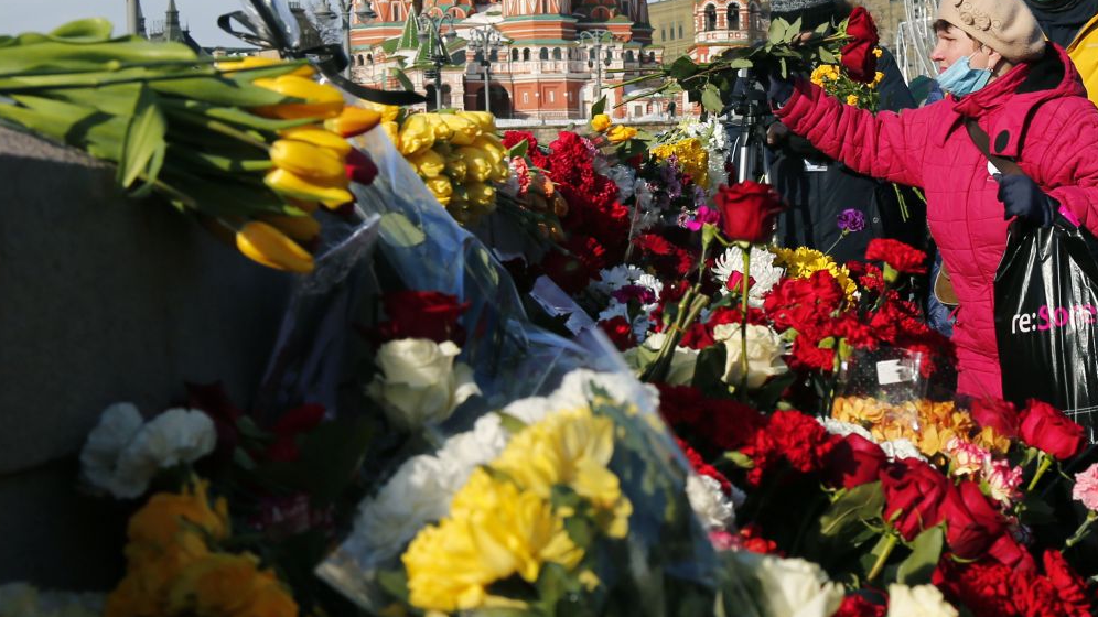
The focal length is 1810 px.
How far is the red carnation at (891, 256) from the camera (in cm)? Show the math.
Endpoints: (869, 243), (925, 271)
True size ≈ 12.5 cm
Apparent size = sqrt((925 - 869)^2 + (271 - 243)^2) = 63 px
Distance from the camera = focal length * true size / apparent size = 1810 * 12.5 / 63 = 359.1 cm
